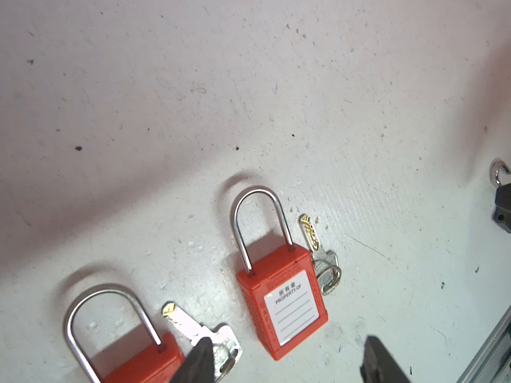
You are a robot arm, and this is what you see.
Which way across the photo must the silver key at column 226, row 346 be dragged so that it reaches the shackle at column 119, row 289? Answer right or left.
Left.
Horizontally in the image, is the shackle on the left or the right of the padlock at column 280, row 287?
Left.
Tell me whether the silver key needs to go down or up in the image to reach the padlock.
Up.
